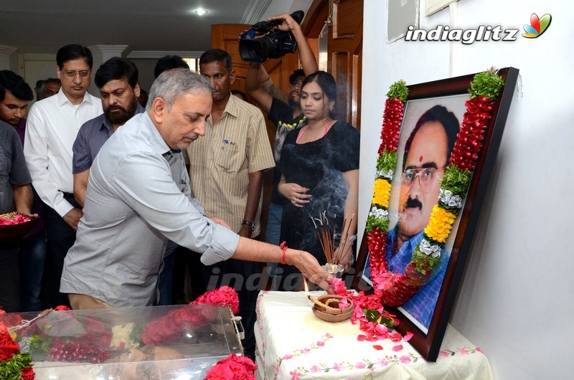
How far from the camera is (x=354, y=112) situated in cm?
288

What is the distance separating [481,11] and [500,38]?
13 centimetres

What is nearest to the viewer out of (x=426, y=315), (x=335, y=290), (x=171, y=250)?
(x=426, y=315)

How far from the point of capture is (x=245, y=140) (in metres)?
3.25

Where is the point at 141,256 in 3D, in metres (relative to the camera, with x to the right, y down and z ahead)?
(-0.58, 0.26, 2.12)

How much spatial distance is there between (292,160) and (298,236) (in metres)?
0.44

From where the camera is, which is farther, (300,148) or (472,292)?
(300,148)

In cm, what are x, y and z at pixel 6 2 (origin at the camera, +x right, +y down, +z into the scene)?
(-324, -216, 618)

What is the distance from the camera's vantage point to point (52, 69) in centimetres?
1070

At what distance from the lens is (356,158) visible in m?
2.68

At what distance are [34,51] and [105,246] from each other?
30.8ft

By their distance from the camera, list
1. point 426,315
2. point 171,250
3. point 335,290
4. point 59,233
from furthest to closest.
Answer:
point 59,233, point 171,250, point 335,290, point 426,315

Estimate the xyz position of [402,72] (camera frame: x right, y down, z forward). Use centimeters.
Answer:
(44, -45, 203)

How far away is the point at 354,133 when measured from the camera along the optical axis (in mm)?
2777

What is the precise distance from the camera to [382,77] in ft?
7.32

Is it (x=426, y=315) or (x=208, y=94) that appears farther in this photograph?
(x=208, y=94)

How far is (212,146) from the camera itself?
3.23m

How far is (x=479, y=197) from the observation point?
132cm

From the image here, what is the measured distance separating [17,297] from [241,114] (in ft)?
5.51

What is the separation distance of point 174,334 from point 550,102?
4.12 feet

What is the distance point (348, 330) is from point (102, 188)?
1.06m

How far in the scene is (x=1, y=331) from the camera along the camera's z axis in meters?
1.42

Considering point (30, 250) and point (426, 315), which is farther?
point (30, 250)
